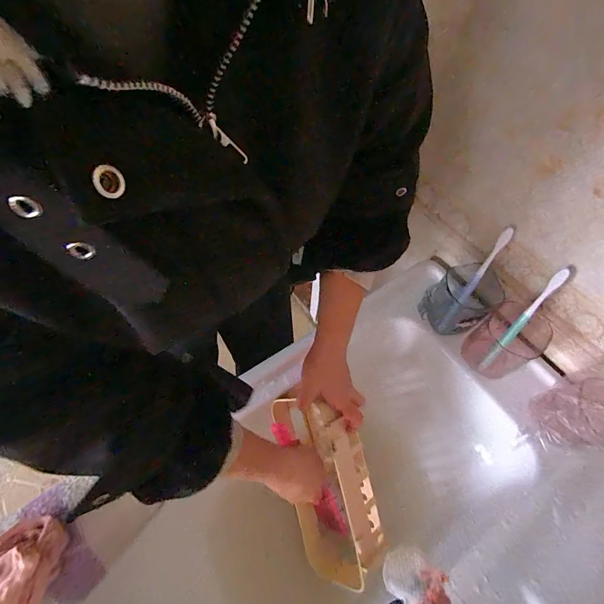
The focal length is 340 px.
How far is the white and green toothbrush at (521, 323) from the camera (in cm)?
46.4
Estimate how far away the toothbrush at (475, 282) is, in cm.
50.5
